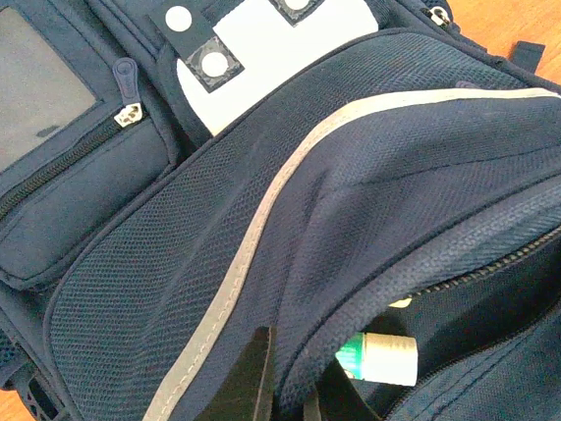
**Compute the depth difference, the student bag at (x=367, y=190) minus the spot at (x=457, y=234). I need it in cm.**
3.1 centimeters

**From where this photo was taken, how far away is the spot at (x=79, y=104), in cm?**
24.6 centimeters

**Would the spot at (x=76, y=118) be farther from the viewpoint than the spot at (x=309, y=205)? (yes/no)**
yes

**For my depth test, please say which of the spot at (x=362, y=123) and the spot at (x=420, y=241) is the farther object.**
the spot at (x=362, y=123)

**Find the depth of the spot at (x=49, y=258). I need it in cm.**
22.4 centimeters

